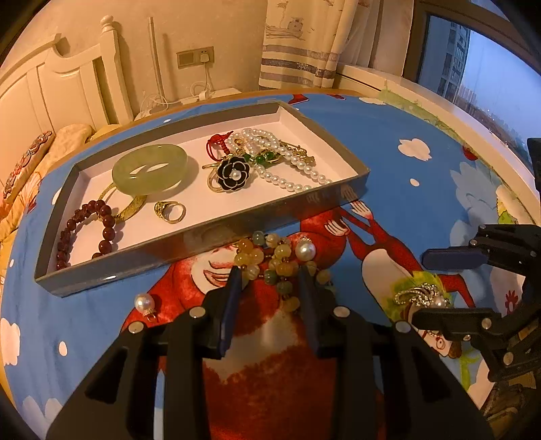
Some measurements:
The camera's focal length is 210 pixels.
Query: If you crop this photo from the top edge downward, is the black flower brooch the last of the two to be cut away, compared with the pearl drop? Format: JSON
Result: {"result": "no"}
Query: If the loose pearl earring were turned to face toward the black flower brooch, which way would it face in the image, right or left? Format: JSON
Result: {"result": "right"}
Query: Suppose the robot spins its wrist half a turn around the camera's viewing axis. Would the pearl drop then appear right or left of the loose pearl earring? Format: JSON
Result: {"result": "left"}
